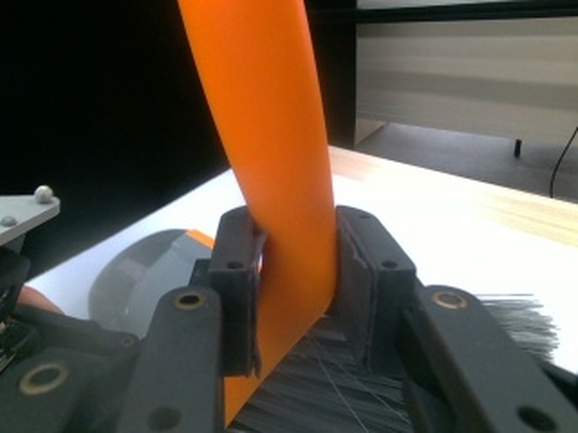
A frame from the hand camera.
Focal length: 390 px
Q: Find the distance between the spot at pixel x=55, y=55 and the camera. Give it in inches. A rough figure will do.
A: Somewhere near 27 in.
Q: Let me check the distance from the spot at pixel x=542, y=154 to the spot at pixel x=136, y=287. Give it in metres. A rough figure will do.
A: ~1.79 m
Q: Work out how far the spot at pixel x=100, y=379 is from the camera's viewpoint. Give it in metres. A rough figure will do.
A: Close to 0.06 m.
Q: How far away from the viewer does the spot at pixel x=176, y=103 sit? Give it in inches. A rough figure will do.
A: Somewhere near 36 in.
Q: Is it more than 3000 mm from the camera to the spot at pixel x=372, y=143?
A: no
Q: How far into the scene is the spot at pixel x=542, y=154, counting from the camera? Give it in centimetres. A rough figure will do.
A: It's about 168 cm away.
